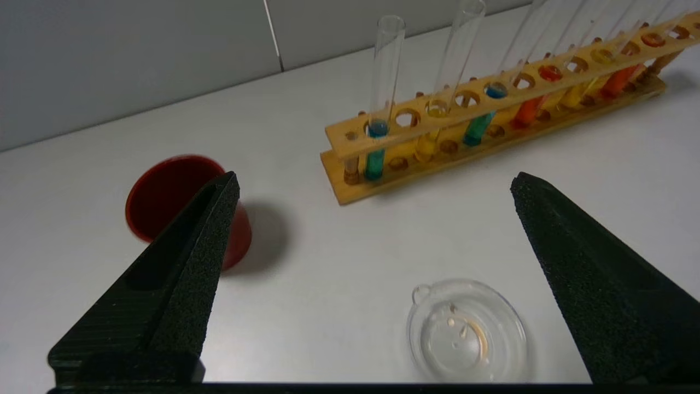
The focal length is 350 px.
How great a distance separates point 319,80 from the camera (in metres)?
0.47

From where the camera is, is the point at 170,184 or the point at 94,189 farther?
the point at 94,189

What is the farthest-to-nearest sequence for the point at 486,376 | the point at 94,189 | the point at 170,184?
the point at 94,189
the point at 170,184
the point at 486,376

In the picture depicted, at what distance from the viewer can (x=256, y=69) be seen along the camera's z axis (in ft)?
1.51

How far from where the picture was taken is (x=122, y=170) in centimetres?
40.6

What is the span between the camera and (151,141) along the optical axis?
425 mm

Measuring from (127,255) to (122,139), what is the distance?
6.28 inches

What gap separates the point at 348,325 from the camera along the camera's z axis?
1.016 ft

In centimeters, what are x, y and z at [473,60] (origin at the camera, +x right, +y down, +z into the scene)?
(17.2, -18.1, 47.5)

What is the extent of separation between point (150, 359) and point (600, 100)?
0.50 metres

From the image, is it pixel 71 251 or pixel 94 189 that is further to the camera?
pixel 94 189

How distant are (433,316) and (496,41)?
396 mm

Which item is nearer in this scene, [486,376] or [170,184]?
[486,376]

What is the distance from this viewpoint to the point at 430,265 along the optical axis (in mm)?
335

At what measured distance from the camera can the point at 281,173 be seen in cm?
39.5

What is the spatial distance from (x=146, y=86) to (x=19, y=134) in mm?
159

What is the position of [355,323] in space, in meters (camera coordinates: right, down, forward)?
(0.008, 0.113, 0.311)

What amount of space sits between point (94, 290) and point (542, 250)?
0.38 meters

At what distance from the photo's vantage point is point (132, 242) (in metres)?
0.36

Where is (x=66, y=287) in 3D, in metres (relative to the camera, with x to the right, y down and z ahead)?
(-0.269, 0.090, 0.337)

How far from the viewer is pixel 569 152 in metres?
0.39

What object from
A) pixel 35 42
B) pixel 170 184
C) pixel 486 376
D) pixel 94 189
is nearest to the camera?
pixel 486 376
